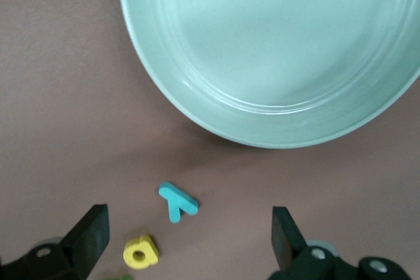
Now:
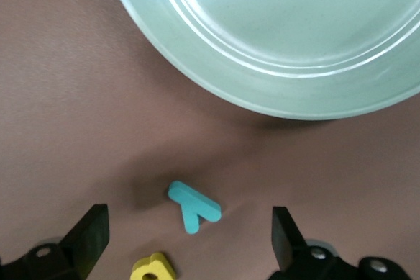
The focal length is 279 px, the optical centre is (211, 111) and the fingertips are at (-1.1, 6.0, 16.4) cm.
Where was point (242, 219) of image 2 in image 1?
[213, 214]
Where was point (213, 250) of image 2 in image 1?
[190, 236]
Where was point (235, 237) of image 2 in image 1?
[207, 228]
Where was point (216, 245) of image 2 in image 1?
[192, 233]
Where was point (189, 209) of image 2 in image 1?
[173, 204]
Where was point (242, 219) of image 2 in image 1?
[214, 214]
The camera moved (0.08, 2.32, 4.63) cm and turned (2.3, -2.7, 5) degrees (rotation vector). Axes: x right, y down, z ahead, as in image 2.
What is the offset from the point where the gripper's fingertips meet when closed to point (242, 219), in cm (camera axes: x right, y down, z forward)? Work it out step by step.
In image 1: (213, 214)
Lens distortion: small
With the camera's turn undone = (213, 214) rotated by (-2.3, 2.7, -5) degrees = (236, 226)
Disparity in y = 226 - 219 = 7 px, too small to triangulate
Depth by eye ≈ 17.3 cm
Right of the camera = (x - centre x) × depth / focal length = (242 - 211) × 17.3 / 279 = 1.9 cm
Down from the camera = (y - centre y) × depth / focal length = (219 - 111) × 17.3 / 279 = 6.7 cm
Offset = (right, down, depth) - fingertips = (1.9, 6.7, 17.3) - (-1.1, 6.0, 16.4) = (3.0, 0.7, 0.9) cm
If I closed now, would that point be between the fingertips? maybe
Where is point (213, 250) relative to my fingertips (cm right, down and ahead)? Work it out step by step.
In image 1: (190, 236)
Lens distortion: small
With the camera's turn undone = (190, 236) rotated by (-2.3, 2.7, -5) degrees = (215, 250)
Disparity in x = 215 - 213 = 2 px, too small to triangulate
Depth by eye ≈ 17.8 cm
Right of the camera ≈ 0.2 cm
Down from the camera ≈ 9.0 cm
Offset = (right, down, depth) - fingertips = (0.2, 9.0, 17.8) - (-1.1, 6.0, 16.4) = (1.3, 3.0, 1.4) cm
If I closed now, would that point be between the fingertips? no
